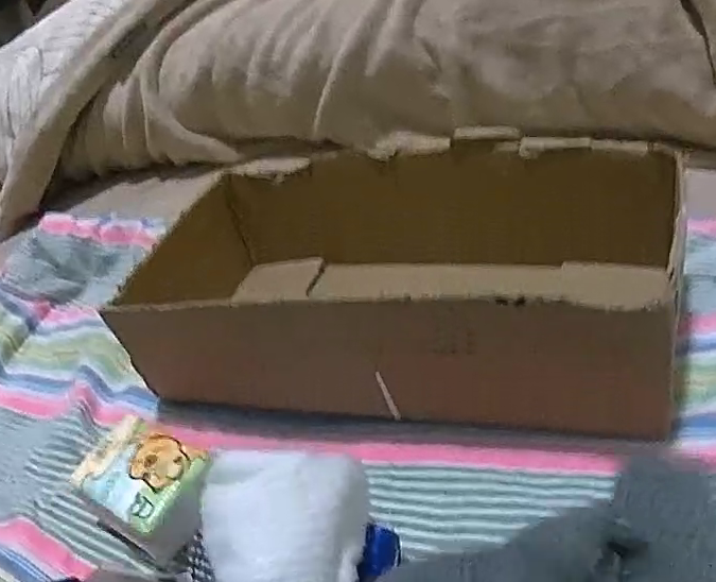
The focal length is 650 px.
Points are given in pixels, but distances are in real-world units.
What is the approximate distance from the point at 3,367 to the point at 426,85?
1.289 ft

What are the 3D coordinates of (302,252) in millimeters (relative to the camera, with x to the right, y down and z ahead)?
(-33, -23, 389)

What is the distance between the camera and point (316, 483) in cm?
18.9

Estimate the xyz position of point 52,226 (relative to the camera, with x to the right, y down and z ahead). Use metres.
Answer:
(-0.260, -0.065, 0.512)

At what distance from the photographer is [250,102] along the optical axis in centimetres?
60.4

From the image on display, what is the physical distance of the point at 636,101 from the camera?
43.8 cm

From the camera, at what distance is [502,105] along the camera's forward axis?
19.53 inches

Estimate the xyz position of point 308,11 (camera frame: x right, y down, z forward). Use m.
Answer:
(-0.057, -0.254, 0.558)

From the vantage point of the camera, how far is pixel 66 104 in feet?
2.157

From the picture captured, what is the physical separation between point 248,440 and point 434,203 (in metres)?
0.150

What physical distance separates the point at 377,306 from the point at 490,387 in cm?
5.2

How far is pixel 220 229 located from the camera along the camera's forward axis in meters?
0.379

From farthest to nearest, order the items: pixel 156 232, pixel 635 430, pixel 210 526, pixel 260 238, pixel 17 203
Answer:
pixel 17 203
pixel 156 232
pixel 260 238
pixel 635 430
pixel 210 526

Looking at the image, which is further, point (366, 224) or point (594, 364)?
point (366, 224)

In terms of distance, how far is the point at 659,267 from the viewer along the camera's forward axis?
0.298 metres

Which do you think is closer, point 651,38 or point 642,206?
point 642,206

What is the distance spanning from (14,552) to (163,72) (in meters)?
0.499

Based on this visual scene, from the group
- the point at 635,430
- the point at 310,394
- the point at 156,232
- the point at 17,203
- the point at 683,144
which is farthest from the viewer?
the point at 17,203

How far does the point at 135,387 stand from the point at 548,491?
242 mm

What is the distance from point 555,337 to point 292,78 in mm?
435

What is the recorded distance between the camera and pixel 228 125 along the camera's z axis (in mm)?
635

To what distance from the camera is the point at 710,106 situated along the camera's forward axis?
0.408m

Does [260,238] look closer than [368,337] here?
No
